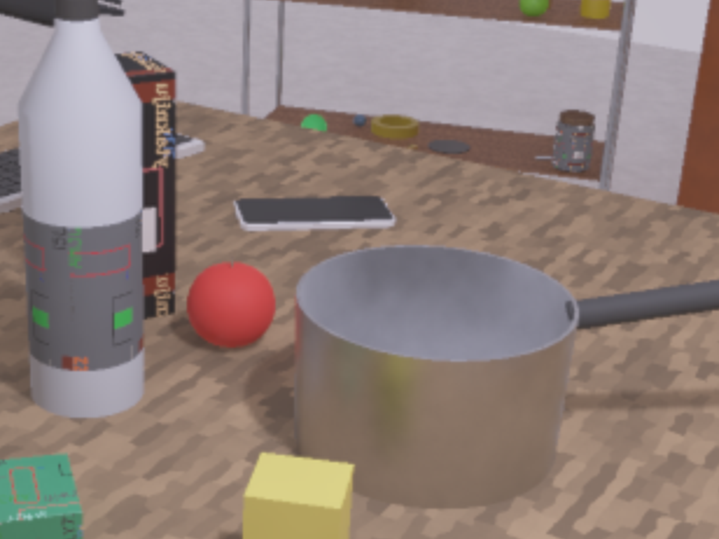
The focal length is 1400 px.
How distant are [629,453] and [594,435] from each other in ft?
0.109

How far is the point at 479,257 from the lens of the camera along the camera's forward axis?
1085 millimetres

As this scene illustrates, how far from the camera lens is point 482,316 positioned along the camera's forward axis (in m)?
1.100

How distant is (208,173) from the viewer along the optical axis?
1569mm

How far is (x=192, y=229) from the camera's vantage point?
1409mm

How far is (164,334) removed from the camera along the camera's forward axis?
1.182 meters

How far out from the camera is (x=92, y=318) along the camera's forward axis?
1.010 m

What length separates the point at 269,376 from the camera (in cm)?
112.2

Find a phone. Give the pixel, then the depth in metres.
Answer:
(313,213), 1.447 metres

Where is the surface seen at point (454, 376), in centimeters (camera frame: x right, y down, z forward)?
(6.1, 7.0, 91.4)

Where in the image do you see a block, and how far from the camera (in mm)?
(295, 533), 820 mm

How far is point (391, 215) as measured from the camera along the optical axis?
1.452 meters

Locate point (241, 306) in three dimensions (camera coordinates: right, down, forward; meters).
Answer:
(-0.096, 0.030, 1.129)

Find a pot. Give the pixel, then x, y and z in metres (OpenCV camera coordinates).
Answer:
(458,407), at (0.065, 0.091, 0.924)

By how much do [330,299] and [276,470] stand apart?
0.808 ft
